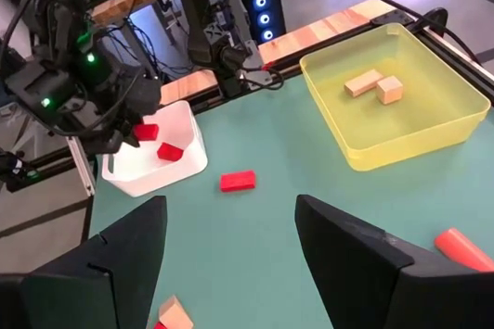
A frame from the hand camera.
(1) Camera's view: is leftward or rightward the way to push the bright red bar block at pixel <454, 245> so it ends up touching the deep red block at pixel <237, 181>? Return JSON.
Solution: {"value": "leftward"}
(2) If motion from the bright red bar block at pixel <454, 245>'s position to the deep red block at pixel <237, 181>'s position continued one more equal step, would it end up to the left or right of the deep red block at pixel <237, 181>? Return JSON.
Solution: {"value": "left"}
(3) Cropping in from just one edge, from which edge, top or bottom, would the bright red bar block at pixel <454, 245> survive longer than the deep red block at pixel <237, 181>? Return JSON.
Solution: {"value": "top"}
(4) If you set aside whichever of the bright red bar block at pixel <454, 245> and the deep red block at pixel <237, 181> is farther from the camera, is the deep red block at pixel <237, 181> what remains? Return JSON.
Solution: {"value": "no"}
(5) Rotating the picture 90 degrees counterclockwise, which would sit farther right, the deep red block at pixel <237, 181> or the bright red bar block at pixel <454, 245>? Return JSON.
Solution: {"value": "the bright red bar block"}
